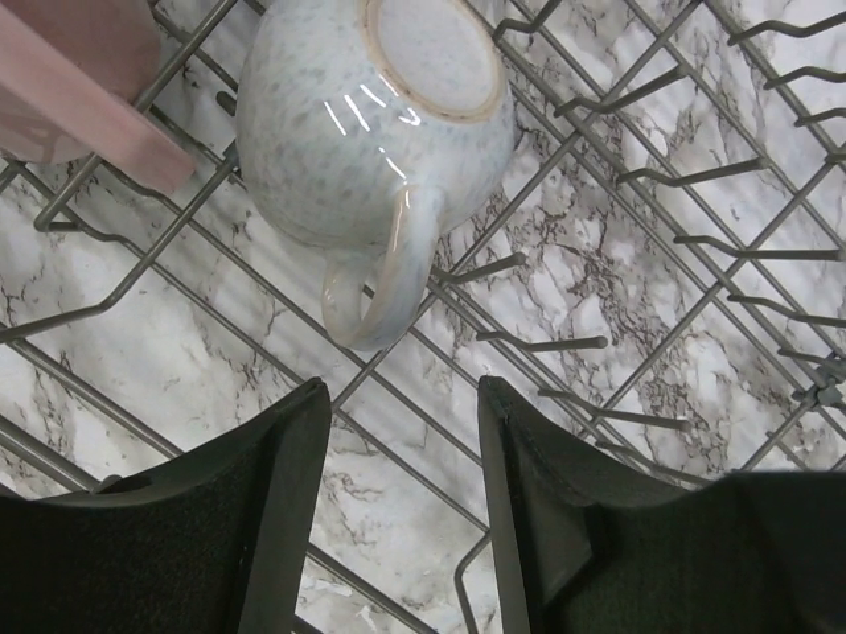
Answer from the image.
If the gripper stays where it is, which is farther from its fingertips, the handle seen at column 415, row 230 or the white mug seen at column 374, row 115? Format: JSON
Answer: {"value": "white mug"}
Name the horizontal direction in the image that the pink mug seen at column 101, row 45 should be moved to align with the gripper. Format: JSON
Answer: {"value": "right"}
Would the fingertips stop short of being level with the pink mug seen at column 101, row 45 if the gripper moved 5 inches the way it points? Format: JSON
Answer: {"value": false}
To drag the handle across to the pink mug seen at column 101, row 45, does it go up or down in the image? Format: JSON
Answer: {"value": "up"}
